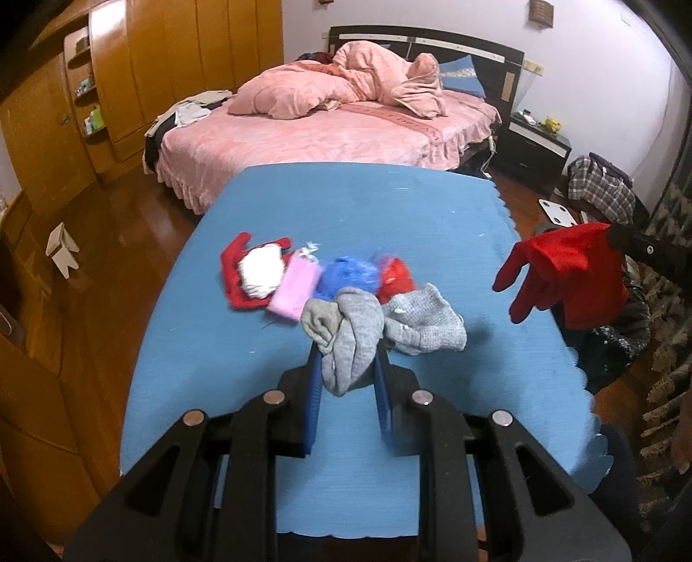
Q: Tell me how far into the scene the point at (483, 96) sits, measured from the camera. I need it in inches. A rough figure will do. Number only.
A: 55
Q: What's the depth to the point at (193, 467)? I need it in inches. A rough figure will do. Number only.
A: 2
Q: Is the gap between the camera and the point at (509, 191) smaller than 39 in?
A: no
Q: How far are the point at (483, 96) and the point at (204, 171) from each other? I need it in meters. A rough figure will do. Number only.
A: 1.90
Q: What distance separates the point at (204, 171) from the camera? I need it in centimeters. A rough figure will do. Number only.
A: 82
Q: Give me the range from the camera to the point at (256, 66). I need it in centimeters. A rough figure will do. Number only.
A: 230
